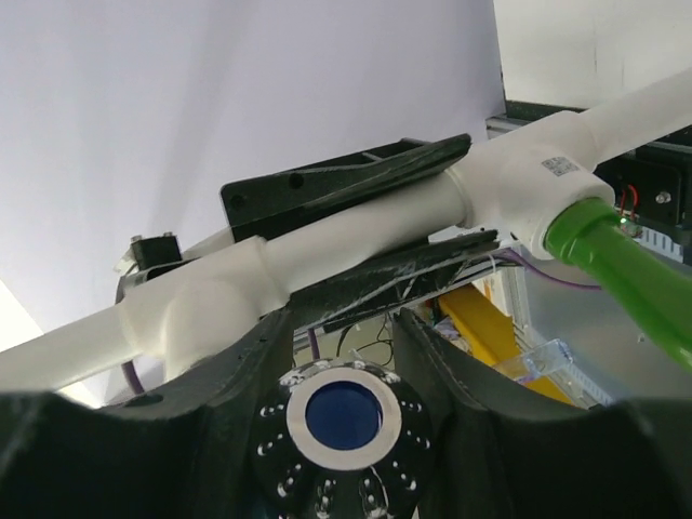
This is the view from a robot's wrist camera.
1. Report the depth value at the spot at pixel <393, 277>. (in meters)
0.194 meters
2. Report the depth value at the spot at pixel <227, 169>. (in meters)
0.715 meters
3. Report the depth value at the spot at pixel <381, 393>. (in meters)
0.084 meters
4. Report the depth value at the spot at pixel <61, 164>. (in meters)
0.647 meters
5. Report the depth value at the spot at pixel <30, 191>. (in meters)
0.652 meters
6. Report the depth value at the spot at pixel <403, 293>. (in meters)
0.223 meters
